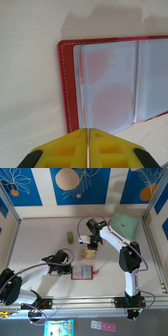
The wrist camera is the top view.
1. From the camera, how far is the pinkish-red card near (110,105)? Tell me briefly.
From where the picture was taken, the pinkish-red card near (110,105) is about 13.3 centimeters away.
2. Does the gap between the lens and the surface at (140,11) exceed 7 centimeters? Write 1 for yes and 0 for no.
1
3. delta depth the surface at (167,50) vs the surface at (113,15)? Tell me briefly.
Depth-wise, the surface at (167,50) exceeds the surface at (113,15) by 3.4 centimeters.
4. Find the difference in distance from the camera, the surface at (162,106) versus the surface at (51,53). Tell me briefly.
The surface at (162,106) is farther from the camera than the surface at (51,53) by 6.7 centimeters.
5. What distance separates the surface at (132,76) from the camera? Tell me briefly.
In this image, the depth of the surface at (132,76) is roughly 13.8 centimeters.
6. Give the depth of the surface at (0,162) relative to the camera. Tell me briefly.
The surface at (0,162) lies at roughly 11.1 centimeters from the camera.
7. How far apart, point to point, are the surface at (167,50) and the pinkish-red card near (110,105)? Tell me briefly.
The distance from the surface at (167,50) to the pinkish-red card near (110,105) is 9.5 centimeters.
